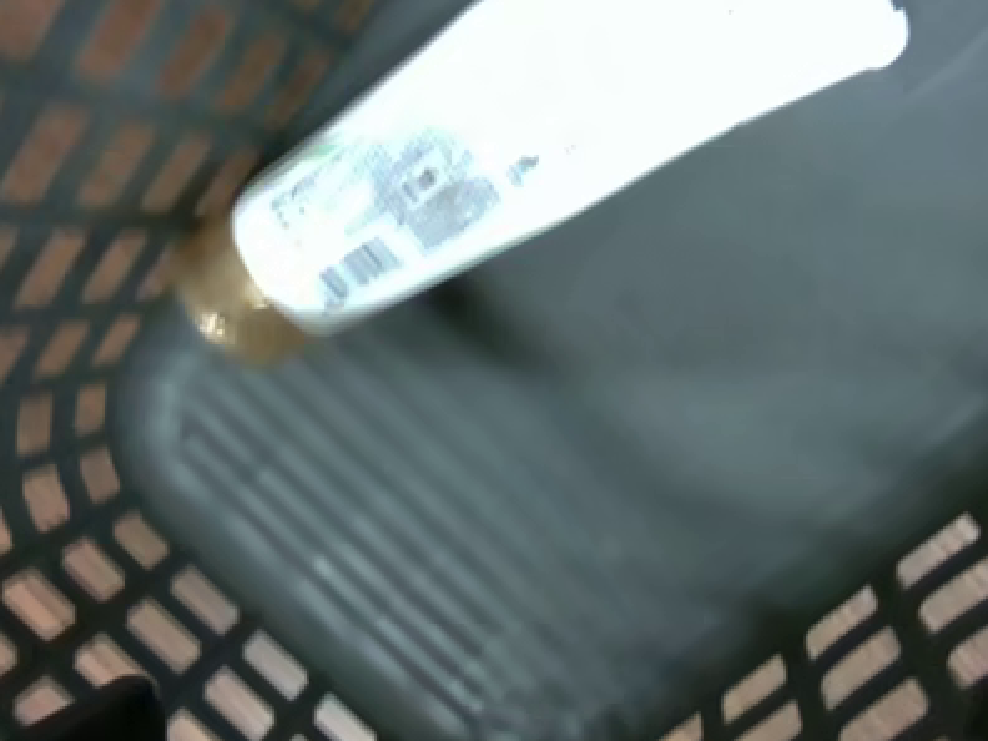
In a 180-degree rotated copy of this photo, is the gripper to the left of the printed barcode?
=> Yes.
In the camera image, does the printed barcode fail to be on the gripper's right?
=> Yes.
